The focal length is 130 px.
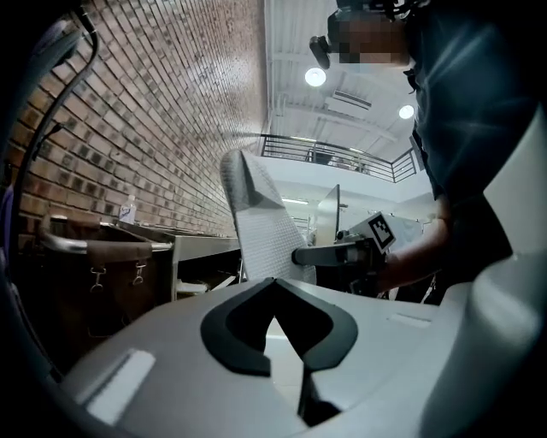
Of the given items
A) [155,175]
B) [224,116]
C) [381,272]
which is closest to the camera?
[381,272]

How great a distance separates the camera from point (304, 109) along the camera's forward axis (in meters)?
3.767

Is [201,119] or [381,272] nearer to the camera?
[381,272]

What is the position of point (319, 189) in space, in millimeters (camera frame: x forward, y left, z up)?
(3272, -1216, 737)

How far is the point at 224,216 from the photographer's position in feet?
6.119

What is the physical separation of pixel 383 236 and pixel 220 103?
5.732ft

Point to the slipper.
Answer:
[260, 217]

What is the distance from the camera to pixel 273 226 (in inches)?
8.15

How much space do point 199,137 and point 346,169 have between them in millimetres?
3501

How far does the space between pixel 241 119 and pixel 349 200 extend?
3442mm

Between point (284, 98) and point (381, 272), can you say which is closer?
point (381, 272)

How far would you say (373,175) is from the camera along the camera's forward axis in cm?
322.7

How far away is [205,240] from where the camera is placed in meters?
0.474

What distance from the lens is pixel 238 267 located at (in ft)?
3.478

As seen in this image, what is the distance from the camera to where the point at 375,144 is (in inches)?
155.88

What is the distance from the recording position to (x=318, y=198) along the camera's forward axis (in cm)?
387.5

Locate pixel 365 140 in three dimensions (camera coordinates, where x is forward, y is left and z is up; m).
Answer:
(4.003, -3.620, 3.016)

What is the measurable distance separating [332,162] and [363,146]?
95.27 inches
